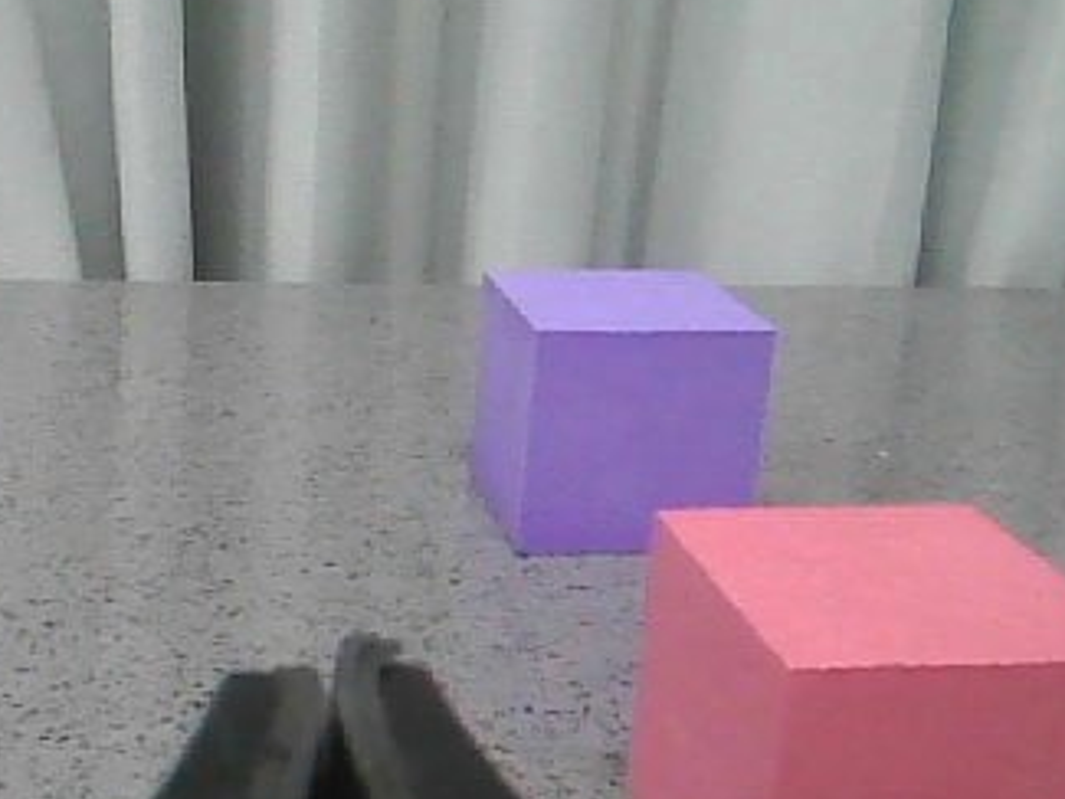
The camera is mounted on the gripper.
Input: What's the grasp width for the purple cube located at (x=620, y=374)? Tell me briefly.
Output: Maybe 78 millimeters.
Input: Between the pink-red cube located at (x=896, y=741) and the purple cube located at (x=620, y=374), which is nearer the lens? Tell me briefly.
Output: Closer: the pink-red cube
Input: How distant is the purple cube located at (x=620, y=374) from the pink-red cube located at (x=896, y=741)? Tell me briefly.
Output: Around 167 millimeters.
